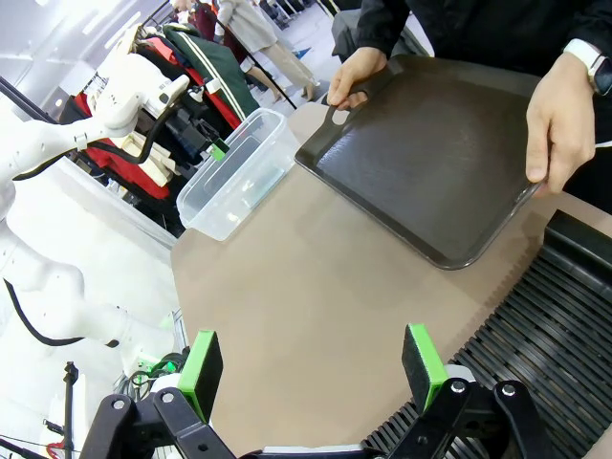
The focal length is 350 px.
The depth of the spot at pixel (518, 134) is 14.6 inches.
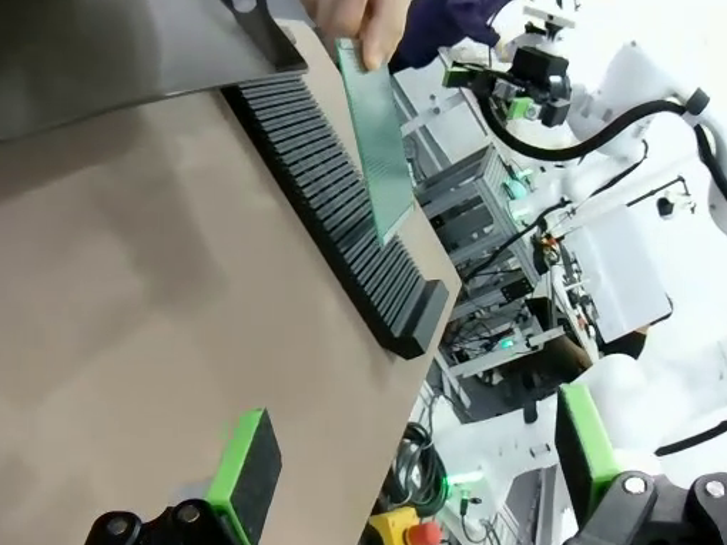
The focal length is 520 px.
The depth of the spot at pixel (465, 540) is 33.5 inches.
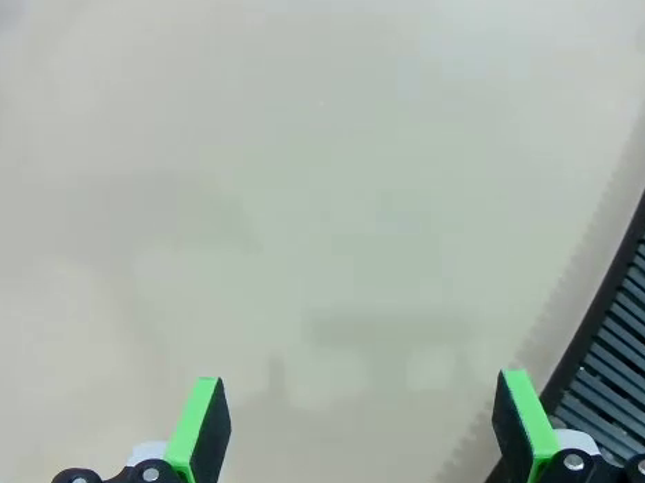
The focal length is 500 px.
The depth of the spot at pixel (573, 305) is 10.1 inches.
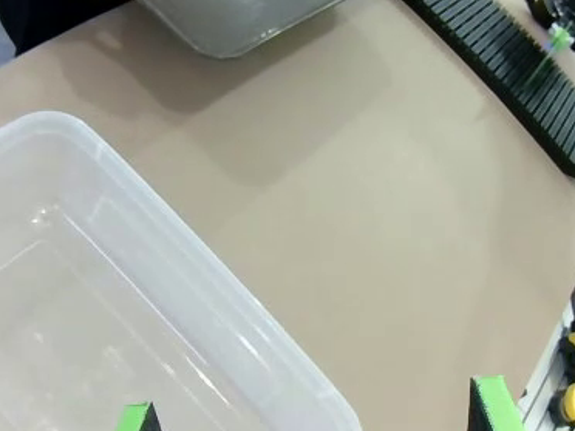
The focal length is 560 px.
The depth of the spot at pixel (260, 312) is 14.2 inches.
